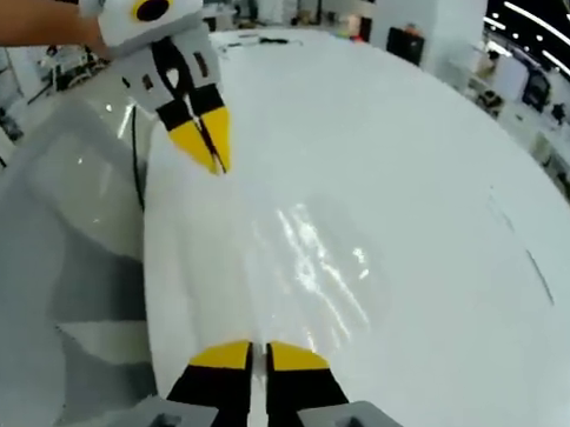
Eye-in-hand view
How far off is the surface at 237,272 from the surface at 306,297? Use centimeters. The surface at 306,297 and the surface at 237,272 sit about 7.4 cm from each other.
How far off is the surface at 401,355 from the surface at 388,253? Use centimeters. The surface at 388,253 and the surface at 401,355 sit about 11.8 cm from each other.
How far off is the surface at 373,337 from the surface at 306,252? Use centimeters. The surface at 306,252 and the surface at 373,337 sit about 11.5 cm from each other.
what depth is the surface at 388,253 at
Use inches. Relative to the camera, the surface at 388,253 sits at a depth of 10.6 in.
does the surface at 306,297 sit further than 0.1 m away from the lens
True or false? True
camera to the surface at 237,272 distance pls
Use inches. The distance between the lens and the surface at 237,272 is 9.6 in.
